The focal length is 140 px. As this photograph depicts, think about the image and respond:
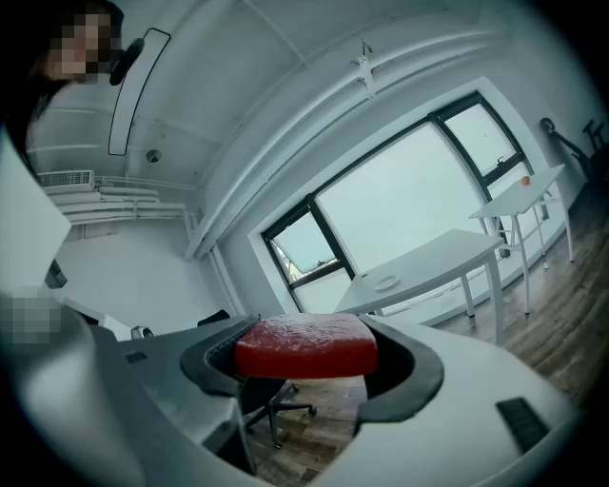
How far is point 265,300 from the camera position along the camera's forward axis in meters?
1.813

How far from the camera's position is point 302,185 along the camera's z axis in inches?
53.60

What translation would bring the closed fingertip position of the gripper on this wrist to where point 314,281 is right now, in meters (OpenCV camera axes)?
(0.119, 0.442, 1.692)

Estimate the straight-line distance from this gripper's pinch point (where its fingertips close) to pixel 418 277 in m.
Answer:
0.701

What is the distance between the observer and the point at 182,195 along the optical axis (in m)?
2.031

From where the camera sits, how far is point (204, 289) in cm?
189.0

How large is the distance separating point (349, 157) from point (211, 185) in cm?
203.7

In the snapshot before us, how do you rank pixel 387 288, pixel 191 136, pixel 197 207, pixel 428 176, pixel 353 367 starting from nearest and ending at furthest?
pixel 353 367, pixel 387 288, pixel 428 176, pixel 191 136, pixel 197 207

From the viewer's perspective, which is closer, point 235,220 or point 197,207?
point 235,220

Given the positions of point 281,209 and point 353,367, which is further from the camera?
point 281,209

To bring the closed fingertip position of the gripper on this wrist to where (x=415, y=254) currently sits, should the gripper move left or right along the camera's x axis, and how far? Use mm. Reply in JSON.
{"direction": "right", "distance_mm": 762}

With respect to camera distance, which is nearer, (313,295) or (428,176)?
(428,176)

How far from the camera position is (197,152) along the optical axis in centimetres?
170.2

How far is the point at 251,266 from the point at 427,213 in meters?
2.131

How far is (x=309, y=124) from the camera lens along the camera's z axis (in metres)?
0.939

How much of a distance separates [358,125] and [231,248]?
219.3 centimetres

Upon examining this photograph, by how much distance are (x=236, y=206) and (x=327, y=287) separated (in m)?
1.419

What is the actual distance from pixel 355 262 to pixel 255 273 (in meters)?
1.268

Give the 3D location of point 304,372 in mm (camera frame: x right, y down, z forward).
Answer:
(-1, 69, 61)

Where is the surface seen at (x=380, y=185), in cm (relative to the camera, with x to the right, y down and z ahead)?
(76.4, -59.2, 132.4)

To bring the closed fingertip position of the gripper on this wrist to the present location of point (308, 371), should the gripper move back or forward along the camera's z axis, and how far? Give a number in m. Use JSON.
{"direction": "back", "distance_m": 0.045}

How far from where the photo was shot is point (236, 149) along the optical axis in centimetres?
159.9

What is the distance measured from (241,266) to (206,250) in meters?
0.608

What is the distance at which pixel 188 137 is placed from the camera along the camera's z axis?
1.415 m

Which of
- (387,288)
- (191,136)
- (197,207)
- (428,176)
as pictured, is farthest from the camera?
(197,207)

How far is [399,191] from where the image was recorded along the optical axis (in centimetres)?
124.4

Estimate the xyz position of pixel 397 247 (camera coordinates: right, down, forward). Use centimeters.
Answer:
(93.9, 5.4, 133.0)
